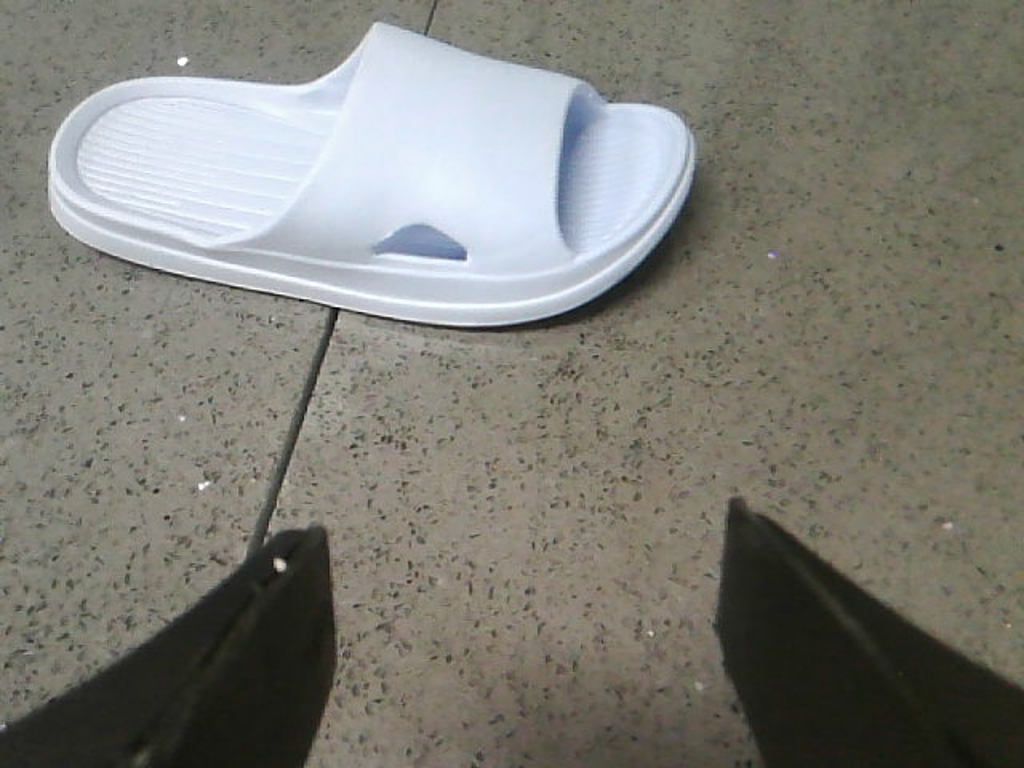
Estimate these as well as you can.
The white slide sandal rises 2.3 inches from the floor.
